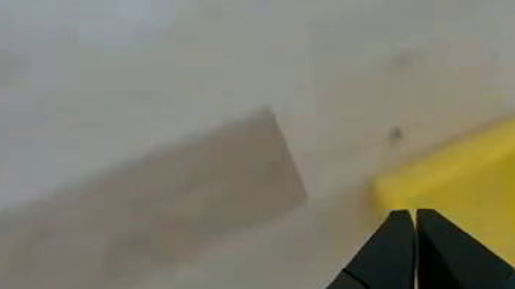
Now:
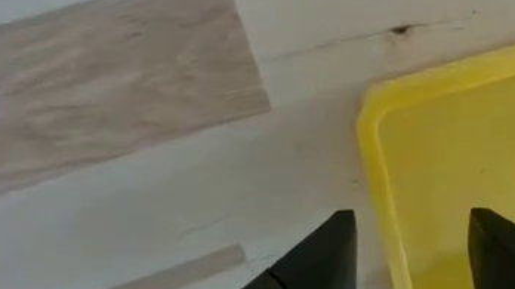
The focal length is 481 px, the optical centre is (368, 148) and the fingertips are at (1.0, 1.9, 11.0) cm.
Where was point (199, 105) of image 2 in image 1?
[261, 204]
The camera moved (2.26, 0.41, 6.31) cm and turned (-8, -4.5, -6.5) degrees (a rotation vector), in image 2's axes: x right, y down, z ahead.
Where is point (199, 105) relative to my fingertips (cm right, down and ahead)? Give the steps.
Match in image 1: (261, 204)
Lens distortion: small
Corrected for the turn = (261, 204) rotated by (8, 4.5, 6.5) degrees = (299, 126)
Shift in x = 299 - 199 = 100 px
Pixels from centre = 299 - 368 = -69 px
Depth = (focal length * move right - pixels from centre * move ahead) / shift = (481 * 2.26 - (-69) * 6.31) / 100 = (1087.06 - (-435.39)) / 100 = 1522.45 / 100 = 15.2 cm
Right of the camera = (x - centre x) * depth / focal length = (199 - 368) * 15.2 / 481 = -5.3 cm
Down from the camera = (y - centre y) * depth / focal length = (105 - 148) * 15.2 / 481 = -1.4 cm
From the fingertips = (right, down, depth) - fingertips = (-5.3, -1.4, 15.2) - (1.0, 1.9, 11.0) = (-6.3, -3.3, 4.2) cm
Between the fingers? no
